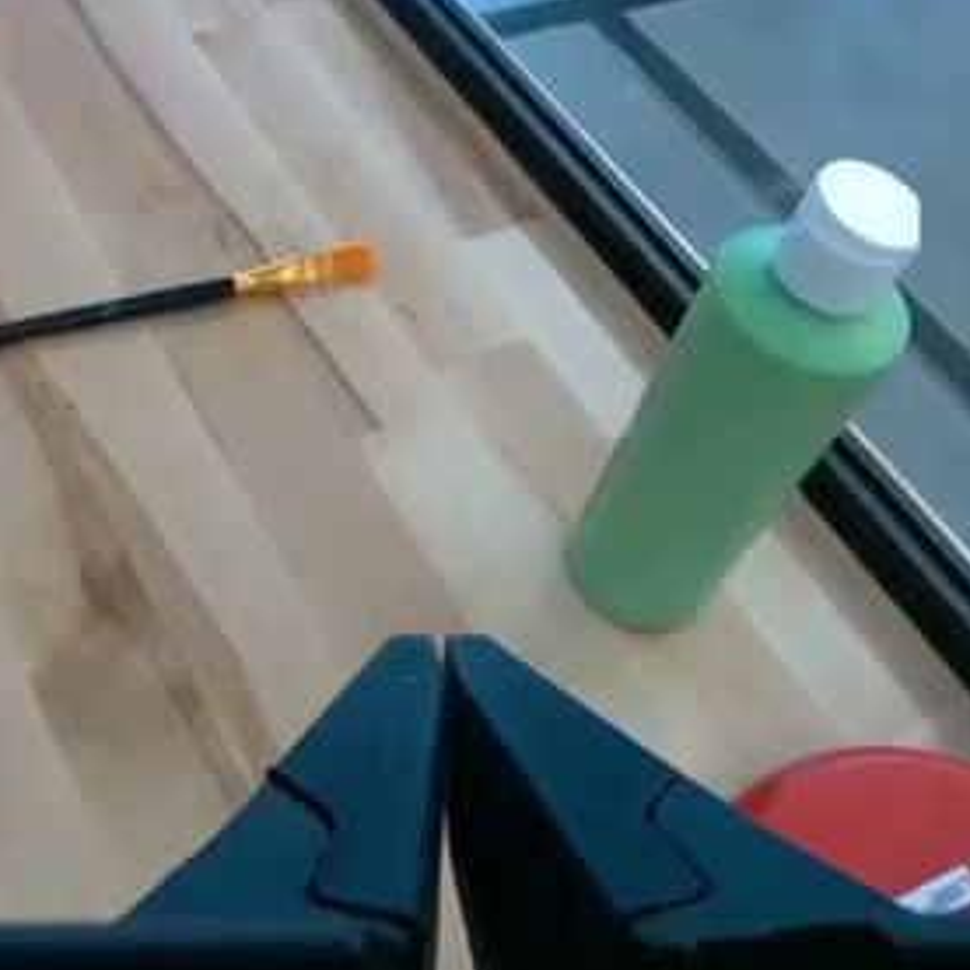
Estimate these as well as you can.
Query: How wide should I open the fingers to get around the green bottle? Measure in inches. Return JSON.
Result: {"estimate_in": 1.8}
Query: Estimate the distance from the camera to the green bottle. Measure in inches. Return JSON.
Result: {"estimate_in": 10.5}
